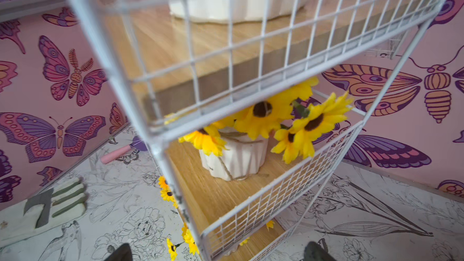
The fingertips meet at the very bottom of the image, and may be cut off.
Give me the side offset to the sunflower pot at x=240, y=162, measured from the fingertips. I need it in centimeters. 2.4 centimeters to the right.
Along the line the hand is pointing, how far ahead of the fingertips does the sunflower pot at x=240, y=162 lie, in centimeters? Around 11.3 centimeters.
